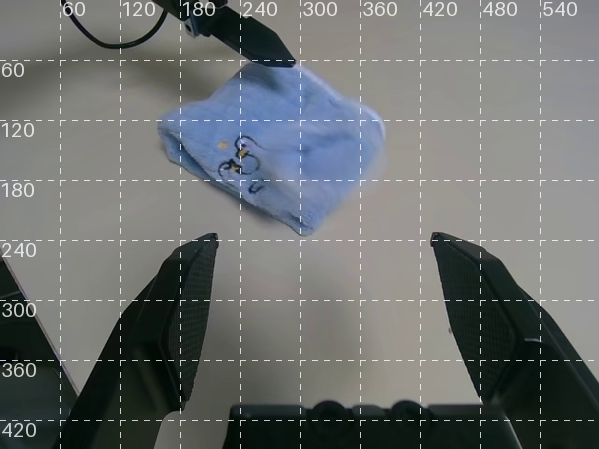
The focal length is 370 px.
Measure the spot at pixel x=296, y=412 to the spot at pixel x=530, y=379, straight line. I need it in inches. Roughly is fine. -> 2 in.
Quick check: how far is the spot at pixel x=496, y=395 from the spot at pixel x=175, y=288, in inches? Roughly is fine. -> 3 in.
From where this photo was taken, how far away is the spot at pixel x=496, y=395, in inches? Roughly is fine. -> 3 in.
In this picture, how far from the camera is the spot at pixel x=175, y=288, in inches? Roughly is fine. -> 4 in.
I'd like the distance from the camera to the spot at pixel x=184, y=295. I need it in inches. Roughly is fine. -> 4 in.
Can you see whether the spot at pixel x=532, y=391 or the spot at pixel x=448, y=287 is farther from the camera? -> The spot at pixel x=448, y=287.
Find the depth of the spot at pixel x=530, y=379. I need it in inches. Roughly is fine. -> 3 in.
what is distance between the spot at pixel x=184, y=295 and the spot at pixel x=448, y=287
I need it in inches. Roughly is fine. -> 3 in.
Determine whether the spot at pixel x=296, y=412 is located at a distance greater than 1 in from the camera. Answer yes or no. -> Yes.
